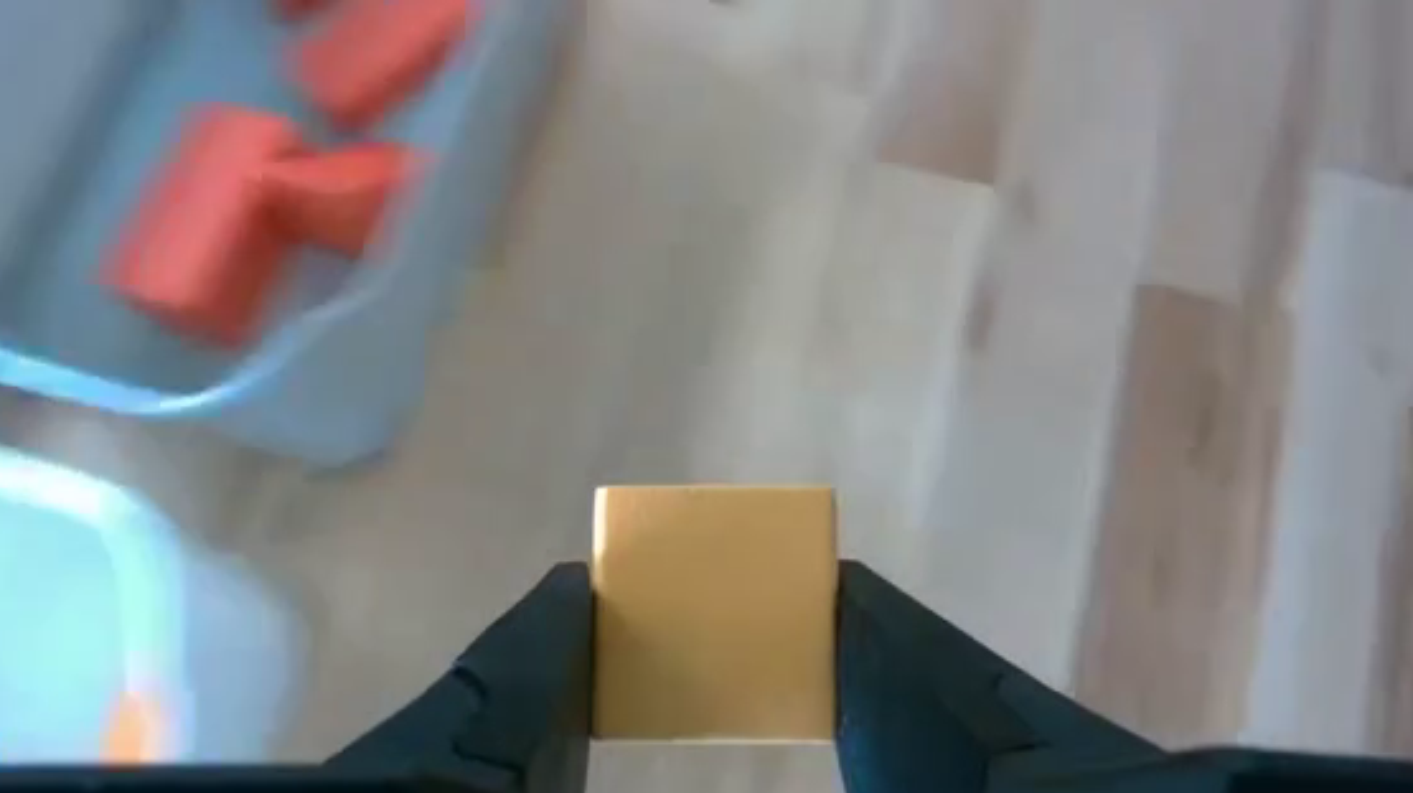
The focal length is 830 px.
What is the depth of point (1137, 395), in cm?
22.2
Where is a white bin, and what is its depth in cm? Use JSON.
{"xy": [3, 105], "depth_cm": 22.8}
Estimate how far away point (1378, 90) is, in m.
0.243
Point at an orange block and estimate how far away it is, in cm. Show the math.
Location: (202, 252)
Endpoints: (167, 324), (272, 115)
Size in pixels = sqrt((272 - 167)^2 + (324 - 115)^2) = 234 px
Real size: about 6.3 cm
Distance from the camera = focal length * real size / size in pixels = 830 * 6.3 / 234 = 22.3 cm
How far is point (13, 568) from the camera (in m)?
0.223
